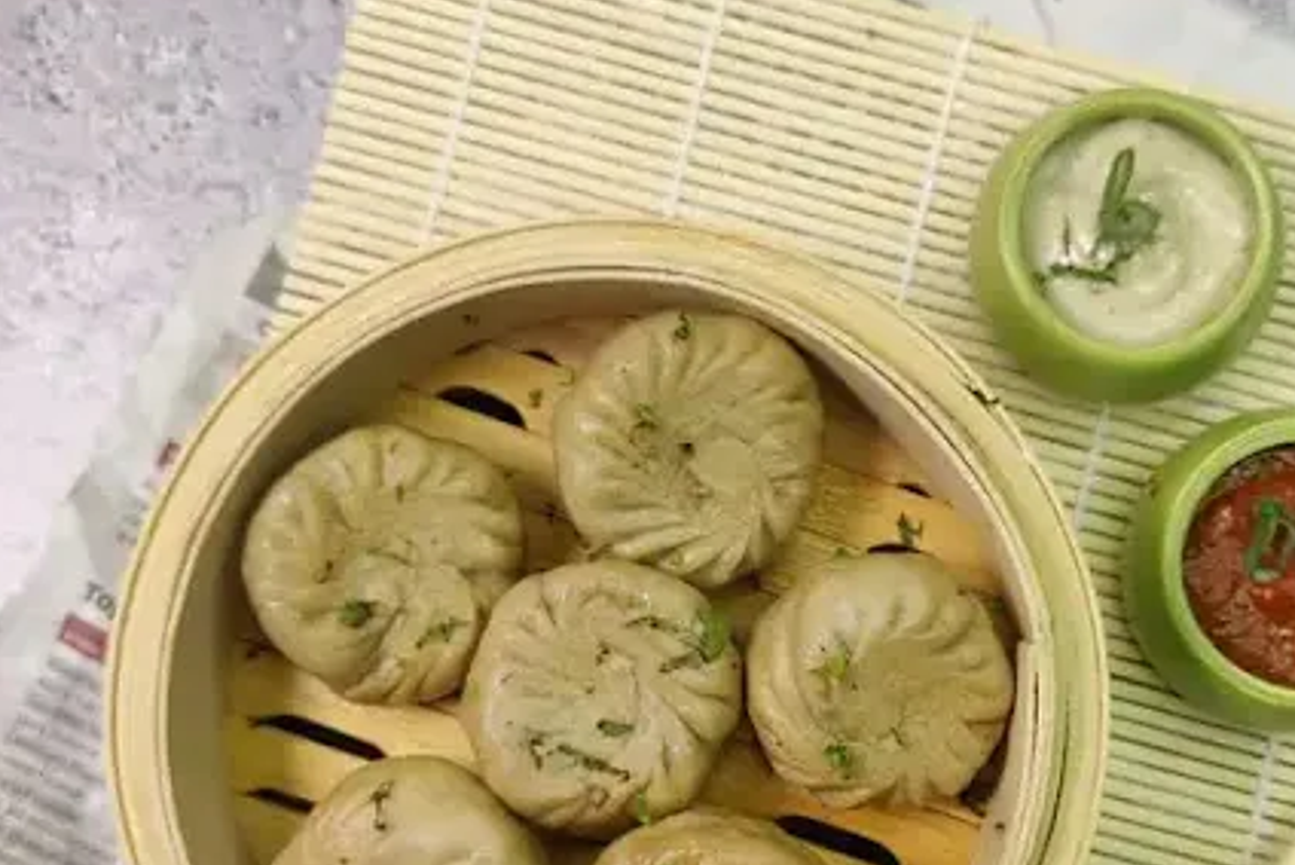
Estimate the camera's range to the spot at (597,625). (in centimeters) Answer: 59
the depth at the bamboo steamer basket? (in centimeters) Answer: 62
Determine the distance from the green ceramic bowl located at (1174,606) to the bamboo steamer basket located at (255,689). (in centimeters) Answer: 19
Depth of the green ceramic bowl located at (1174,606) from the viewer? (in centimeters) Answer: 60
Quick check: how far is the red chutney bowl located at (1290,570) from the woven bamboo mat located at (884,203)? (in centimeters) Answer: 12
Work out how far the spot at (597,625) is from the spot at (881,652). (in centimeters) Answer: 6
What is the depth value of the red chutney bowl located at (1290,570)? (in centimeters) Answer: 60
